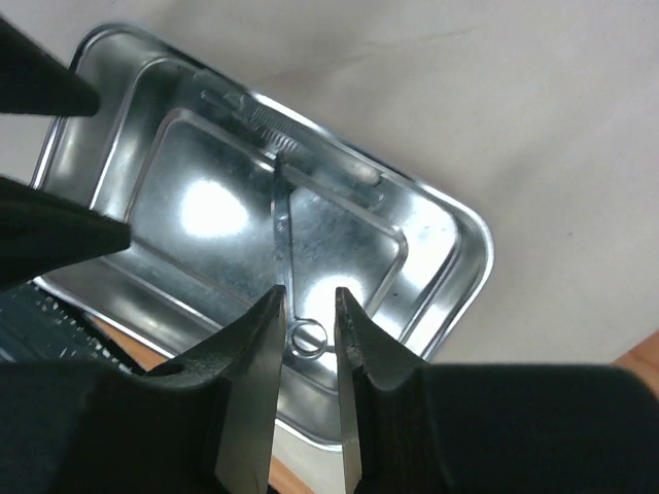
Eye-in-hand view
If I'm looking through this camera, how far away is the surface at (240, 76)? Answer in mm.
235 millimetres

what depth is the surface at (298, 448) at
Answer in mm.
283 millimetres

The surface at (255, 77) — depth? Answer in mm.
234 millimetres

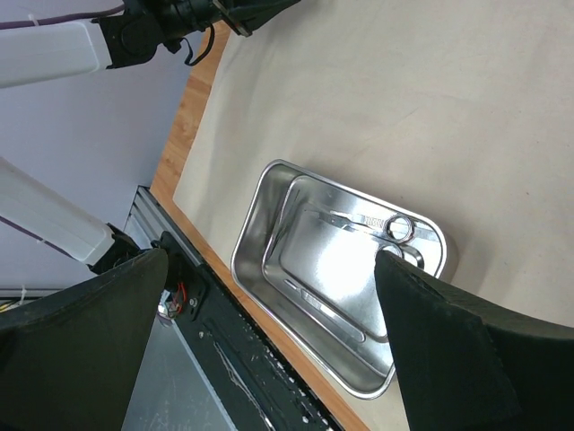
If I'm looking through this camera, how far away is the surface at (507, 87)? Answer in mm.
279 millimetres

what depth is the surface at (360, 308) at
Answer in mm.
345 millimetres

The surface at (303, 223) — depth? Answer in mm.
419 millimetres

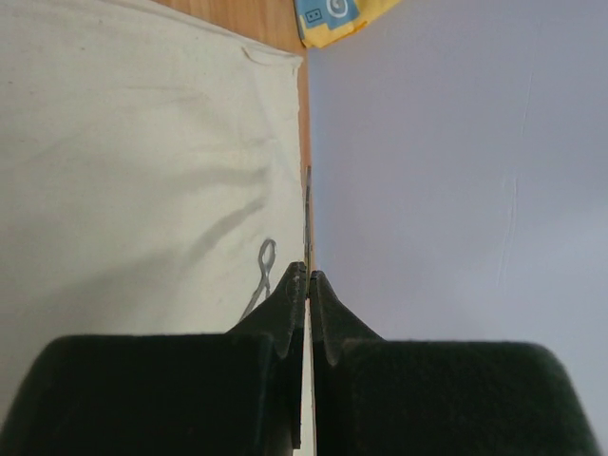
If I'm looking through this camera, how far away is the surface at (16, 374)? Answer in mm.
109 millimetres

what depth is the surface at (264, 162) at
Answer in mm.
295 millimetres

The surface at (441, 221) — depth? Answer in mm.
459 millimetres

